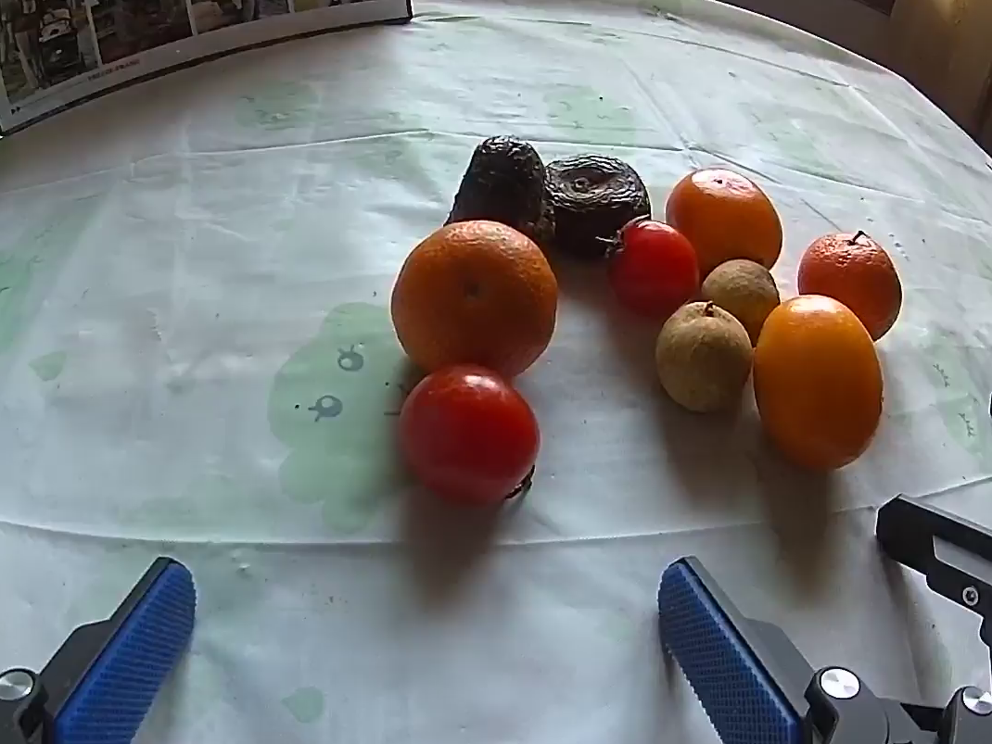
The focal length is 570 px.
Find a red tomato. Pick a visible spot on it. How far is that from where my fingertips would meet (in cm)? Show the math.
Where the fingertips would meet: pixel (422, 554), depth ≈ 13.1 cm
Red tomato: pixel (467, 434), depth ≈ 10.9 cm
Ahead = object depth - fingertip depth = 10.9 - 13.1 = -2.2 cm
Right of the fingertips ≈ 0.9 cm
Down from the fingertips ≈ -2.9 cm
Total distance = √(ahead² + right² + down²) = √((-2.2)² + 0.9² + (-2.9)²) = 3.7 cm
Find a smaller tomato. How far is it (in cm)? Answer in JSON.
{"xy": [653, 267], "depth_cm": 14.6}
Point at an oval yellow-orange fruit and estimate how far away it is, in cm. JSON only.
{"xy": [817, 383], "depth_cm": 11.0}
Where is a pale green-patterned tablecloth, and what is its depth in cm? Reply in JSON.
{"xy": [150, 355], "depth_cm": 15.1}
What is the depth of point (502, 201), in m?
0.143
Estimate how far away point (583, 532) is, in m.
0.121
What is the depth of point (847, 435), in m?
0.109
